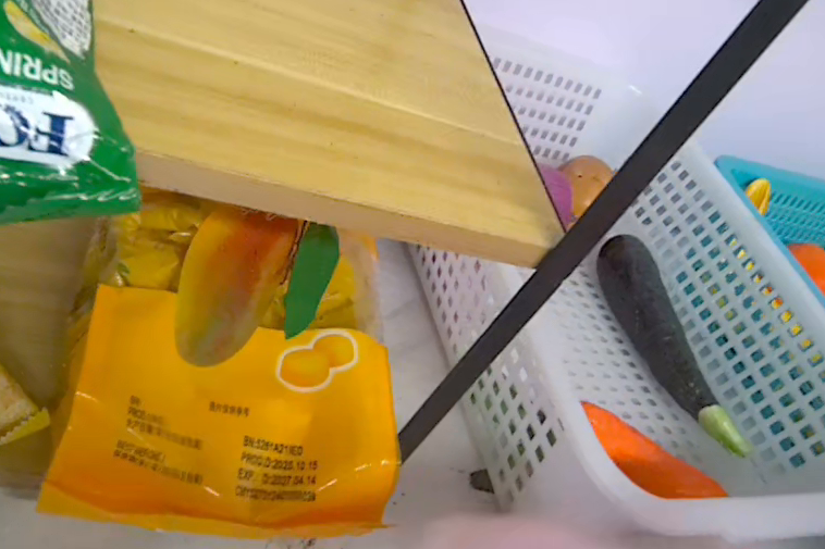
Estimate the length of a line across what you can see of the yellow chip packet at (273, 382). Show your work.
True span ≈ 12.3 cm
Edges: (72, 347), (393, 404)
Span in the image = sqrt((393 - 72)^2 + (404 - 347)^2) = 326 px
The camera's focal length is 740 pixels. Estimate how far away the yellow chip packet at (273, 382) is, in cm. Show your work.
Distance from the camera = focal length * true span / span in the image = 740 * 12.3 / 326 = 27.9 cm
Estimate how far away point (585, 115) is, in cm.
60.3
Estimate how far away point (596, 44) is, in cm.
59.5
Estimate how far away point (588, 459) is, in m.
0.291
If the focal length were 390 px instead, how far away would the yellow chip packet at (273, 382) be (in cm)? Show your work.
Distance from the camera = focal length * true span / span in the image = 390 * 12.3 / 326 = 14.7 cm
